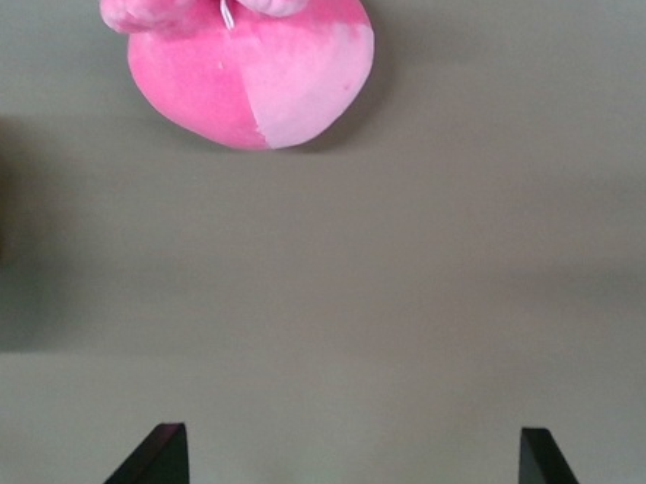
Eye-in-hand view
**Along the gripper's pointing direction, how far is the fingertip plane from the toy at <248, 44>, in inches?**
9in

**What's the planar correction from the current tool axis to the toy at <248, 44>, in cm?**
8cm left, 16cm up

